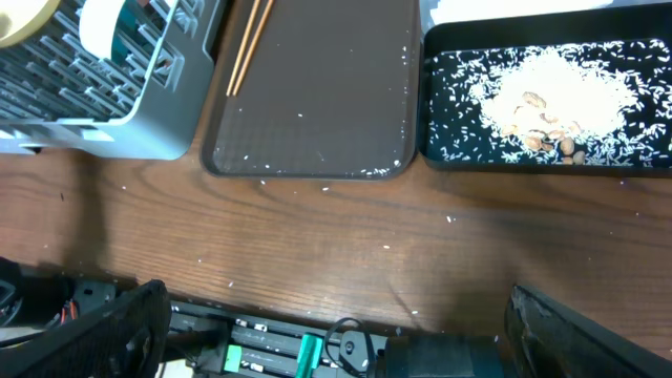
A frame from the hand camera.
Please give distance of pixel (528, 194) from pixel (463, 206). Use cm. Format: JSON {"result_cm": 6.6}
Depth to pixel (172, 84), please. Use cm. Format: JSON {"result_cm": 47.8}
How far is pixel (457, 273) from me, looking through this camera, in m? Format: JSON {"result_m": 0.348}
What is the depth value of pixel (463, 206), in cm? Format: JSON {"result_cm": 36.8}
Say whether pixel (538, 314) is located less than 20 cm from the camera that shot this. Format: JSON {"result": true}
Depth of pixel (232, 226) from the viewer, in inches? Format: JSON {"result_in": 17.4}
